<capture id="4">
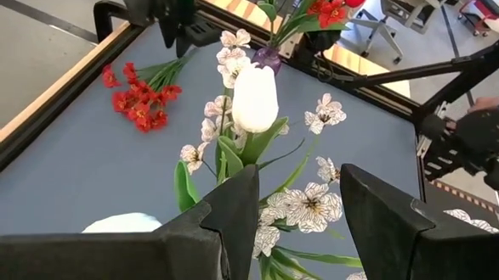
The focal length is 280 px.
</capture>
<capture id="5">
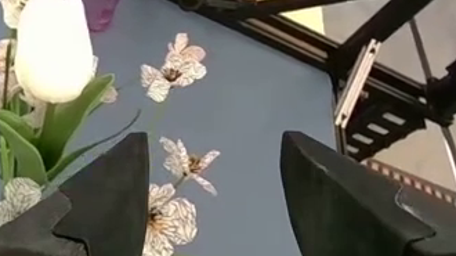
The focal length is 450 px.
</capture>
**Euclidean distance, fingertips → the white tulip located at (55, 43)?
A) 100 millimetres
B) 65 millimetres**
A) 100 millimetres

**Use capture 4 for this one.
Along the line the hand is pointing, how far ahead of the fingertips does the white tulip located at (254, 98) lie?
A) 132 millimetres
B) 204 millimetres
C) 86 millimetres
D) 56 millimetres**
C) 86 millimetres

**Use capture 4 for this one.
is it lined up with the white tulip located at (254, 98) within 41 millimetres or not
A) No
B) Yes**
B) Yes

